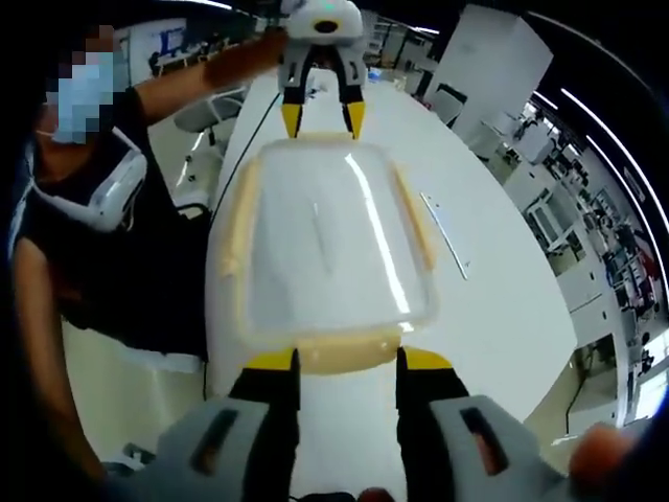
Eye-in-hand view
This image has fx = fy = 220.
What's the depth of pixel x=445, y=224 in this frame in centimetres? Round it. -> 58 centimetres
Which of pixel x=514, y=338 and pixel x=231, y=385 is at the greater distance from the camera? -> Pixel x=514, y=338
depth of pixel x=312, y=76
Use centimetres. Round it. -> 72 centimetres
Order pixel x=522, y=158 and pixel x=322, y=128 by distance to the camera: which is closest? -> Pixel x=322, y=128
Say the depth of pixel x=417, y=138. Use centimetres. Round it. -> 88 centimetres
What distance separates pixel x=312, y=76 from pixel x=417, y=138 in centimetres? Round it. -> 56 centimetres
